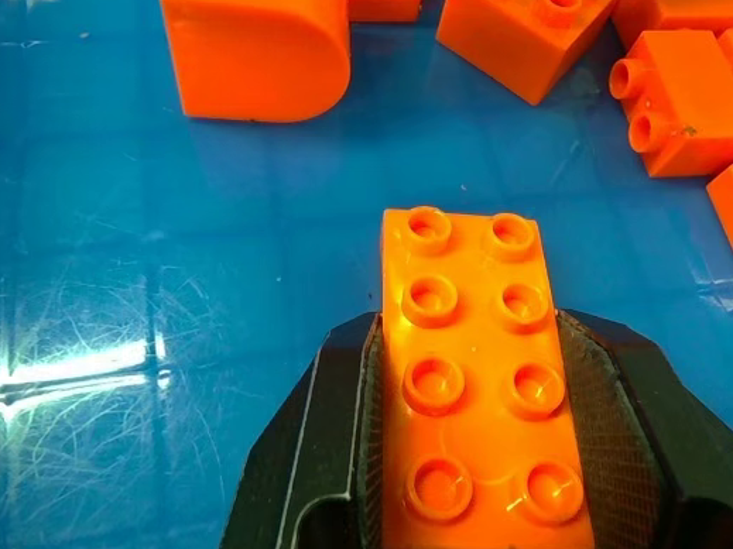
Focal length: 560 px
**please estimate depth for the spot at pixel 30,359
Answer in centimetres. Answer in JSON.**
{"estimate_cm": 10.4}

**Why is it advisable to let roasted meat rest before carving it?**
Resting allows the juices to redistribute, so the meat remains moist when carved.

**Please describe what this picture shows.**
The picture shows a studded orange toy brick between two dark gripper fingers above a scratched, glossy blue surface, with further orange bricks near the top edge.

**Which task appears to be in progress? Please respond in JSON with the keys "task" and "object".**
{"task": "grasping or handling a toy brick with a gripper", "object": "orange studded brick"}

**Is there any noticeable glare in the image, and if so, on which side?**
Yes, bright glare on the left side.

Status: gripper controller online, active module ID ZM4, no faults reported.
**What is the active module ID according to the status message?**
ZM4

**From the camera's point of view, is the spot at pixel 50,215 or the spot at pixel 160,514 farther away? Answer in JSON.**
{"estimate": "spot at pixel 50,215"}

**Checking: how far is the orange block located at 486,401 from my camera right now (centimetres)? Answer in JSON.**
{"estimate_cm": 8.9}

